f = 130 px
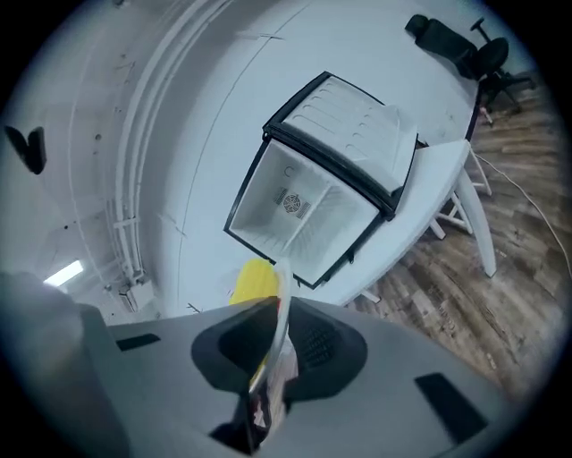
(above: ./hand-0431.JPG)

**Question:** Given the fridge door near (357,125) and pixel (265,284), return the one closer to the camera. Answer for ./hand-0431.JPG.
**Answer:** Pixel (265,284).

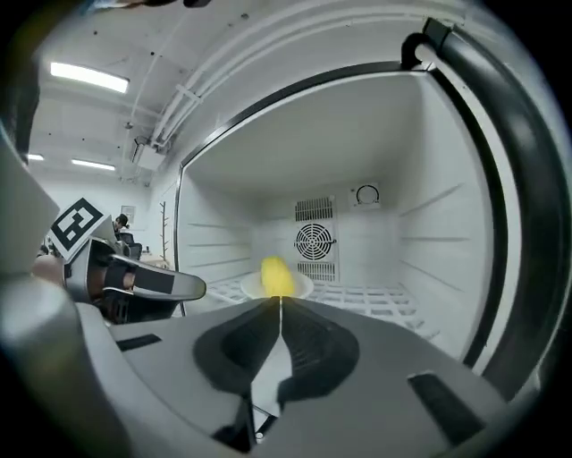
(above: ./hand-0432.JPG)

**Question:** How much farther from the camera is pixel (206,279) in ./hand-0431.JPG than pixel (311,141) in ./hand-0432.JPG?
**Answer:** 153.4 cm.

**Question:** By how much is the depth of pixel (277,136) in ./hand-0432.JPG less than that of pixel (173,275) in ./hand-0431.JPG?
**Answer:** 181.6 cm.

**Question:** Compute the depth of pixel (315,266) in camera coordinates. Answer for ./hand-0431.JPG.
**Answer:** ~58.9 cm.

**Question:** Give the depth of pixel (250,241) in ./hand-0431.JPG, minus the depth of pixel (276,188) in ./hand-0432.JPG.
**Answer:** 21.5 cm.

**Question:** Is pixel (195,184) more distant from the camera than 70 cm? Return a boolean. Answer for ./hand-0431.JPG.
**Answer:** True

